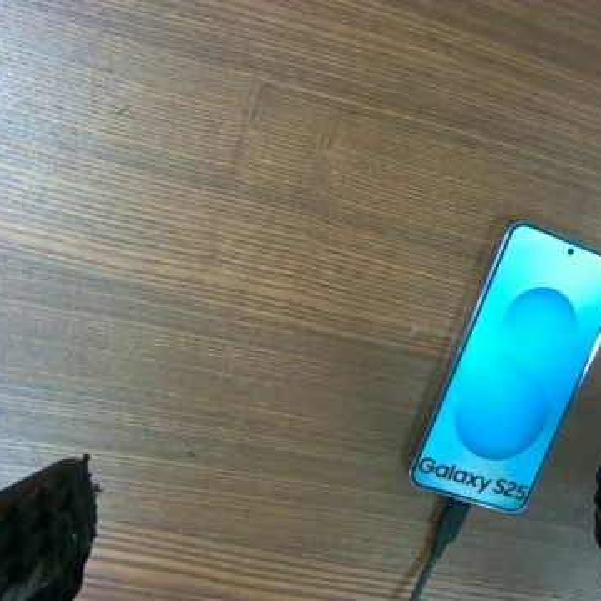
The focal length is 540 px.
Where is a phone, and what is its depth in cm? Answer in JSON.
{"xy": [553, 282], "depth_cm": 27.3}
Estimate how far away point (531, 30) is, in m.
0.26
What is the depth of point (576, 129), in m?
0.27
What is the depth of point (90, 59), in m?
0.23
